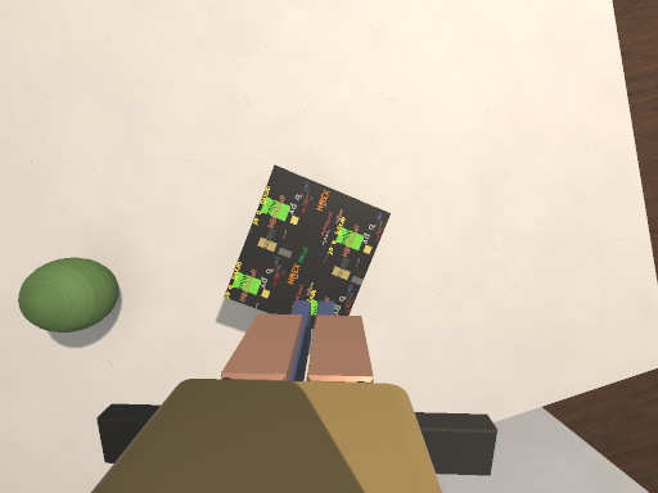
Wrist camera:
Can you tell me whether pixel (653, 392) or pixel (131, 345) is closer to the camera? Answer in a sentence.
Answer: Pixel (131, 345) sits closer.
Find the distance between the box at (306, 247) and the camera. Measure in metres. Tell me briefly.
Answer: Roughly 0.231 m.
Please report the distance between the lens and the ball at (68, 294). Measure in metres. Tell me briefly.
Answer: Close to 0.222 m.
What's the straight distance from the ball at (68, 294) over to the box at (306, 247)? Measure in metres. Tell me briefly.
Answer: Somewhere around 0.191 m.
Taking pixel (512, 308) as the reference, how far behind it is pixel (591, 426) in depth? Measure in metres. Tell me briefly.
Answer: Just about 0.882 m.
How far apart are pixel (591, 426) and pixel (653, 392) in real space, point to point? Measure in metres. Tell me briefly.
Answer: Roughly 0.307 m in a straight line.
Calculate the distance from pixel (131, 345) to pixel (512, 308). Measure in metres. Answer in a sentence.
Answer: My estimate is 0.409 m.
For this image, is pixel (321, 111) less than 0.5 m away from the camera?
Answer: yes
